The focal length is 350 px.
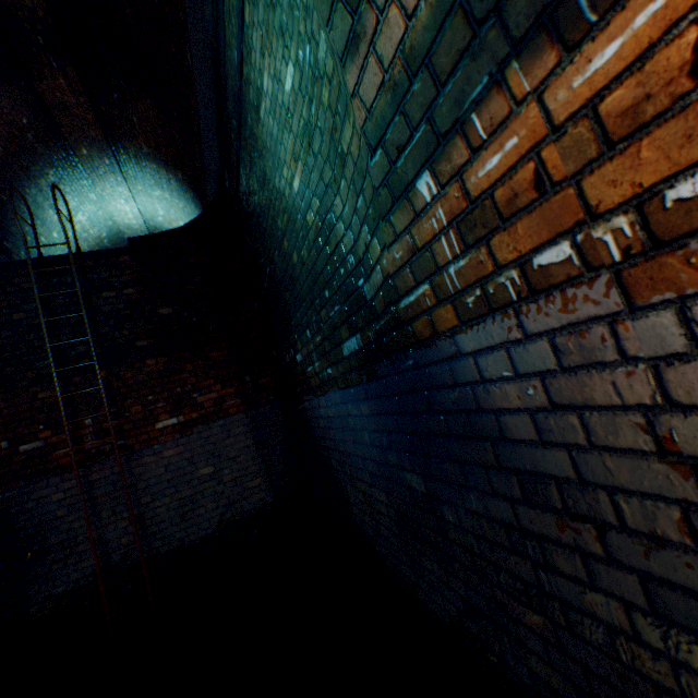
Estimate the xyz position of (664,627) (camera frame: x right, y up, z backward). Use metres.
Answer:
(0.68, -0.60, -0.75)

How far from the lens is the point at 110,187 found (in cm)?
1016

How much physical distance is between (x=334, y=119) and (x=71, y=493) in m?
5.00

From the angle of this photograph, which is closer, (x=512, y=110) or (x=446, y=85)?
(x=512, y=110)

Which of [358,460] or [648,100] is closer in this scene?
[648,100]

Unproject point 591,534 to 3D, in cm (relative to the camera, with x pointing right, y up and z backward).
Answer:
(60, -46, -86)

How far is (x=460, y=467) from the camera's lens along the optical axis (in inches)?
52.1

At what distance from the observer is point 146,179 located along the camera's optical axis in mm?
10203

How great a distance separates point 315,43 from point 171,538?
5.14 m

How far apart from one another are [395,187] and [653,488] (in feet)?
3.40

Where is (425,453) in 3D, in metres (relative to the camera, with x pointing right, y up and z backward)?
(0.34, -0.46, -1.55)

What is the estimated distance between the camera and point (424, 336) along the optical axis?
1.30m

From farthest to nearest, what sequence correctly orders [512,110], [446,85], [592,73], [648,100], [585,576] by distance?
[585,576] > [446,85] > [512,110] > [592,73] > [648,100]

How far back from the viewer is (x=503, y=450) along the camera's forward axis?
1083 millimetres

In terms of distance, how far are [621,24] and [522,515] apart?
3.77 feet

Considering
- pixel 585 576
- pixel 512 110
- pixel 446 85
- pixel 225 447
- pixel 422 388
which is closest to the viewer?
pixel 512 110

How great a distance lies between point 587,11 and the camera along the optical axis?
57 cm

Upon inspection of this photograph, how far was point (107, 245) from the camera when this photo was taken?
12758 mm

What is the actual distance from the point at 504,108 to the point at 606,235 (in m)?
0.35

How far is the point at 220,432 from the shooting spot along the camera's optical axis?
15.7 ft

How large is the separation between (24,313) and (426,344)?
531 centimetres

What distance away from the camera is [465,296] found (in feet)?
3.38
